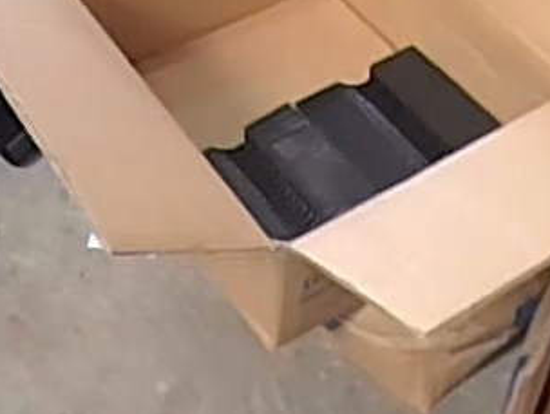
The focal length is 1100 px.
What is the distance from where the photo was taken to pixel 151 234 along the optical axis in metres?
0.644

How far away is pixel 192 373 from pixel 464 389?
8.99 inches

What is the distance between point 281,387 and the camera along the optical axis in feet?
3.034

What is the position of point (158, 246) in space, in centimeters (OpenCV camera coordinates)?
(-6.9, 2.3, 64.6)

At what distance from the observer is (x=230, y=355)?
3.080 ft

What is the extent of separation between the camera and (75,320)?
37.97 inches

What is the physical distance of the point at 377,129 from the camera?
900 mm

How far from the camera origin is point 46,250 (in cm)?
101.6

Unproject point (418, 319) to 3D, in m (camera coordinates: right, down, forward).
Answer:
(0.081, 0.063, 0.618)

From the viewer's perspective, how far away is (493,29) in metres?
0.863

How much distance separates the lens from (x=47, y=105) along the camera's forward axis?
0.677m

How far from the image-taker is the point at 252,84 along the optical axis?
930 mm

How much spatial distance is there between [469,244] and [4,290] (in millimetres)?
488

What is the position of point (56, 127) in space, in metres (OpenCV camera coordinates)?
(-0.133, -0.049, 0.667)

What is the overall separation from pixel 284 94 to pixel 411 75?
0.365 ft
